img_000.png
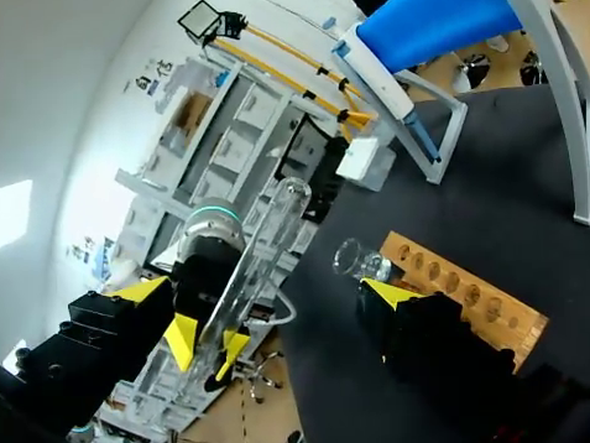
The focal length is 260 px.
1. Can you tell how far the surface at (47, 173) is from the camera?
1.59 m
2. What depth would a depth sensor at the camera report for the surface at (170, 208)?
1.74 m
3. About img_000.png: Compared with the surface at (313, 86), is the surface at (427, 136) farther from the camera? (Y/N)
N
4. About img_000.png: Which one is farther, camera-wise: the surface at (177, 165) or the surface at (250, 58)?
the surface at (177, 165)
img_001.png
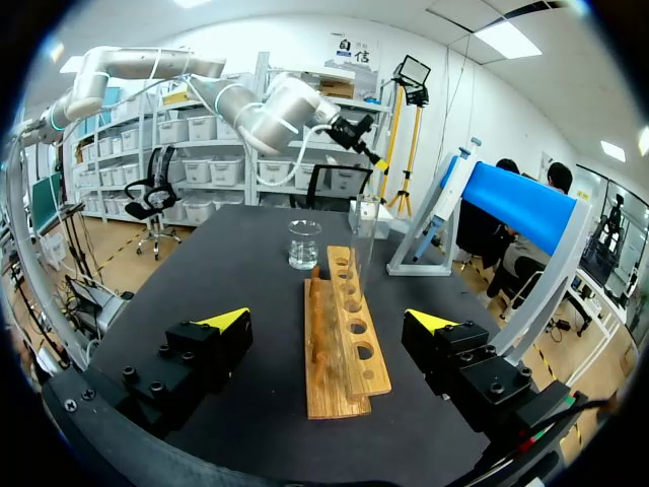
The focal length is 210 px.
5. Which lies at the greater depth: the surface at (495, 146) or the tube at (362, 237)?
the surface at (495, 146)
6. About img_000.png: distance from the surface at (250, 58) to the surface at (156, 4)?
1.46 m
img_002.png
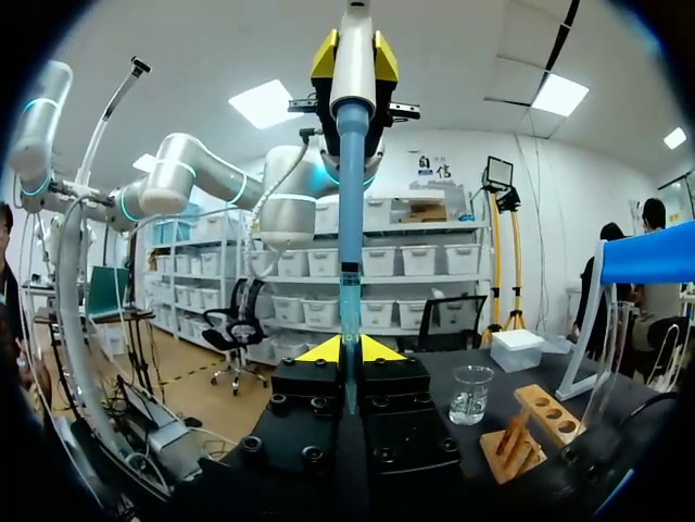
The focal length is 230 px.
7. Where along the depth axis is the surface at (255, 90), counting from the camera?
1.56 m
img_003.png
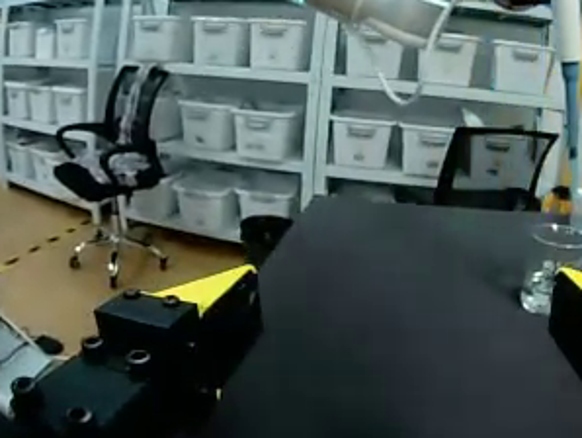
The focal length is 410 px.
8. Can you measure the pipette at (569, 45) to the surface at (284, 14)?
2.14 m
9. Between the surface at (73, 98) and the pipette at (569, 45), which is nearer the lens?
the pipette at (569, 45)
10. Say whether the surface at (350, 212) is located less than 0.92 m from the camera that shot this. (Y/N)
Y
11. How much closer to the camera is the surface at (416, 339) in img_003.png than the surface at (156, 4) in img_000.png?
1.25 m
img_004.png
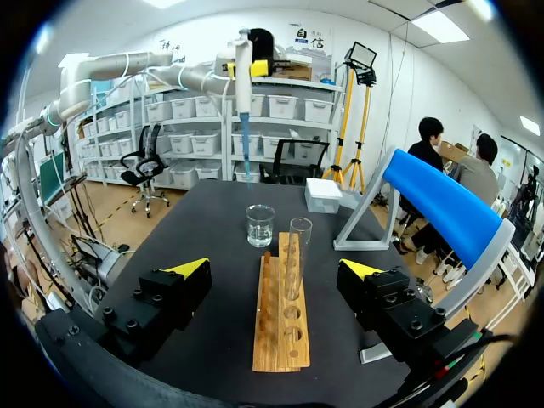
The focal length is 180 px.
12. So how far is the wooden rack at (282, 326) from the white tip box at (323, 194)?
0.43 m
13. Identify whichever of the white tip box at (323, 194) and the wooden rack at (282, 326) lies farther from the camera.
the white tip box
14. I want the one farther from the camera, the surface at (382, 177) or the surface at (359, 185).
the surface at (359, 185)
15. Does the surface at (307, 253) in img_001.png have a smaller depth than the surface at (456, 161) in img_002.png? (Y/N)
Y
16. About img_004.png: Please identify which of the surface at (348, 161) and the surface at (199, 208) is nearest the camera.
the surface at (199, 208)
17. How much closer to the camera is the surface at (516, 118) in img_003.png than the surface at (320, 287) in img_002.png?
0.40 m
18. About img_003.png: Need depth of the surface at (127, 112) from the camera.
1.88 m
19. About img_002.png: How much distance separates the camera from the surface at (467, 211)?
2.11 m
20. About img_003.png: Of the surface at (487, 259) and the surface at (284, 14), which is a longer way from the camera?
the surface at (284, 14)
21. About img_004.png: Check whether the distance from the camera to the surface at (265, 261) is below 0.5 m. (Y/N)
Y
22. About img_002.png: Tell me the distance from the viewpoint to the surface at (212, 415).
1.05 m
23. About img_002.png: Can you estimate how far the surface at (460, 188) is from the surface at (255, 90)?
2.26 m
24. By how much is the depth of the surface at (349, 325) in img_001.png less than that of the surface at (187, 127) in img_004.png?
1.90 m
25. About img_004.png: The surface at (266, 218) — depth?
0.41 m
